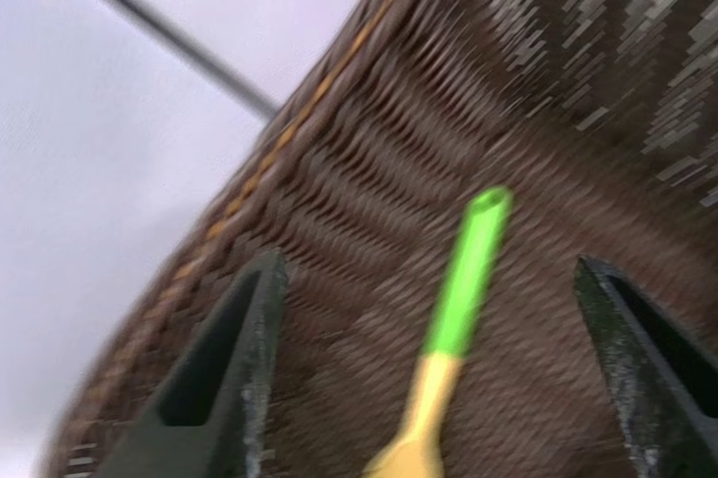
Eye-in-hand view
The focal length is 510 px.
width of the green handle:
0.019 metres
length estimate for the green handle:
0.084 metres
